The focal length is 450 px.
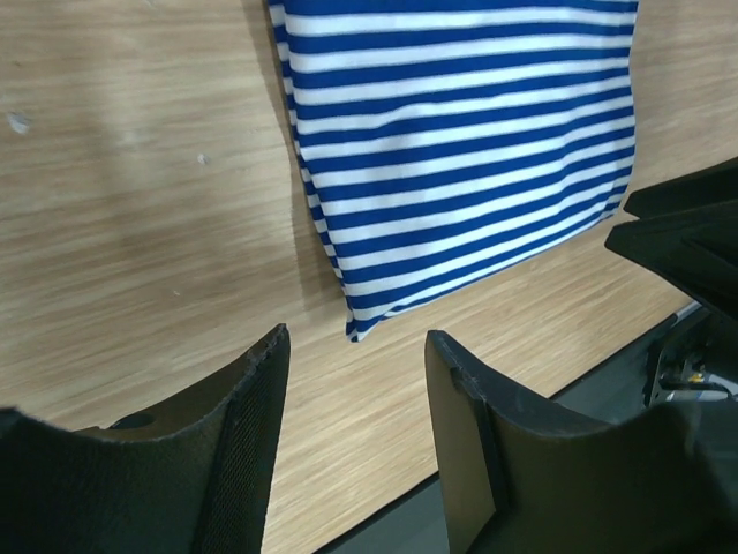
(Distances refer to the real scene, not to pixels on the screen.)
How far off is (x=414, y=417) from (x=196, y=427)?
182 mm

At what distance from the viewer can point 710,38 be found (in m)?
0.280

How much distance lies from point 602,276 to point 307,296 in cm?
21.7

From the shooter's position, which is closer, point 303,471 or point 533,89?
point 533,89

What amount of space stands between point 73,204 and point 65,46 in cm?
4.0

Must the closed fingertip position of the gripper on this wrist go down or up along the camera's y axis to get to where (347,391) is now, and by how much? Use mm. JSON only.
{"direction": "down", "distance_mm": 32}

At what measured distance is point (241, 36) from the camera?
0.437ft

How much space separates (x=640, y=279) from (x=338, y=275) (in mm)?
268

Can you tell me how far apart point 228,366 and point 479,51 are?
13.8cm

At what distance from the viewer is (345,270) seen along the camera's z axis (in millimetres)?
159

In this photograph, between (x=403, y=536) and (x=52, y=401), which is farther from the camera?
(x=403, y=536)

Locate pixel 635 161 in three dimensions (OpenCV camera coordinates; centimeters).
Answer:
(16.4, -7.3, 27.7)

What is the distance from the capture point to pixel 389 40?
144 mm

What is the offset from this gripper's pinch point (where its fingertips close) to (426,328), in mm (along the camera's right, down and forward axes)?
(30, 5, 69)

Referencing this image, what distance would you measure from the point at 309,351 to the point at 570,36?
16.9cm

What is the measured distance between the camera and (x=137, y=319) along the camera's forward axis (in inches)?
5.59

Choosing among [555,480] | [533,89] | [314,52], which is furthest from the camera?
[533,89]

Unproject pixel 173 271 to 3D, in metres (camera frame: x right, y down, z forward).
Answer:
(-0.063, -0.002, 0.144)

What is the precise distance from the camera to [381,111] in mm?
150

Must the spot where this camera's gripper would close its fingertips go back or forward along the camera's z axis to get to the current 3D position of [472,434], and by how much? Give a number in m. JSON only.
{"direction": "back", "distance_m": 0.065}

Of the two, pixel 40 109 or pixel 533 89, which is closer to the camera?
pixel 40 109

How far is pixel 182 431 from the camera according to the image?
0.063 m

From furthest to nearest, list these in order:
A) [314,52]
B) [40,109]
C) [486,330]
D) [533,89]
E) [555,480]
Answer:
[486,330] → [533,89] → [314,52] → [40,109] → [555,480]

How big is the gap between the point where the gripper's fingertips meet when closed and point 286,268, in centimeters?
3.9

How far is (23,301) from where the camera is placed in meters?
0.124

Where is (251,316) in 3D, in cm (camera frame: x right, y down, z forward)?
(-4.3, 1.3, 16.4)

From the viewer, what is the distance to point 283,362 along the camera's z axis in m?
0.129
